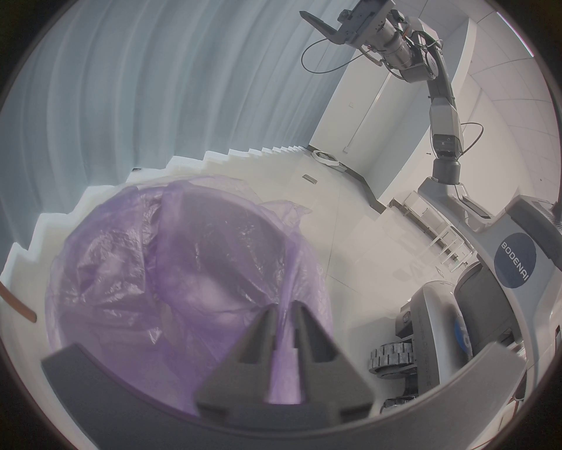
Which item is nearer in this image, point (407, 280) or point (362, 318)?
point (362, 318)

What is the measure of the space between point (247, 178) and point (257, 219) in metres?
0.66

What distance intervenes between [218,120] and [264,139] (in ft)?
1.63

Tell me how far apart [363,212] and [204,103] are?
123.7 cm

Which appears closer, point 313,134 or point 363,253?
point 363,253

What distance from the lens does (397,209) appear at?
2.07 meters

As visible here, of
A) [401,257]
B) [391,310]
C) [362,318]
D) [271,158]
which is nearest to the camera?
[362,318]

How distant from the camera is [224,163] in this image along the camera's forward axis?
79.6 centimetres

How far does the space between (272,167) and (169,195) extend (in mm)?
974

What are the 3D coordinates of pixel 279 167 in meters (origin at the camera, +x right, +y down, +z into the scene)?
(-0.002, -0.440, 1.099)

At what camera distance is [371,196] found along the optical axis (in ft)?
4.81

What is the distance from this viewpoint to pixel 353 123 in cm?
184.1

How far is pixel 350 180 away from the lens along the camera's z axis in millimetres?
1903

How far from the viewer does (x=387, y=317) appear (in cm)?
43.3

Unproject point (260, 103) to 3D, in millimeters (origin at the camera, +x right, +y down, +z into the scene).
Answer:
(-118, -758, 779)

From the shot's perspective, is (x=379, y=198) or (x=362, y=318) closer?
(x=362, y=318)

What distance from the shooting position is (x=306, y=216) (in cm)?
71.3

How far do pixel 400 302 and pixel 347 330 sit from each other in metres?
0.38

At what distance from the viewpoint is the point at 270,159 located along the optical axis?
1.14m

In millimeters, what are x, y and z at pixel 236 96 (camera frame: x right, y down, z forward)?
(-222, -664, 615)

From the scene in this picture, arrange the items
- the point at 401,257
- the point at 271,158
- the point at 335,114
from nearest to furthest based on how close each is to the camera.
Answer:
the point at 401,257 → the point at 271,158 → the point at 335,114

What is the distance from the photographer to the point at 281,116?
42.69 inches

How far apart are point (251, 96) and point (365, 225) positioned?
1093mm
